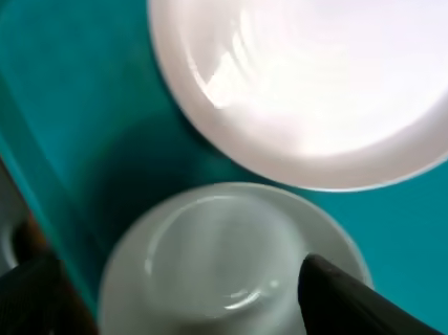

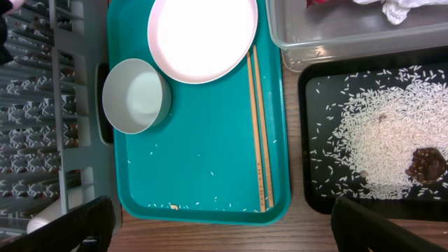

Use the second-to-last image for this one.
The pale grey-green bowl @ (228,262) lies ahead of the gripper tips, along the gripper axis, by 7.7 cm.
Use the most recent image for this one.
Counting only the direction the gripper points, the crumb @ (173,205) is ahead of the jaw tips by 22.2 cm.
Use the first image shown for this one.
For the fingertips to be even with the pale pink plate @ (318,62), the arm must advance 11.4 cm.
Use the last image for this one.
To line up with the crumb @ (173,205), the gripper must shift left.
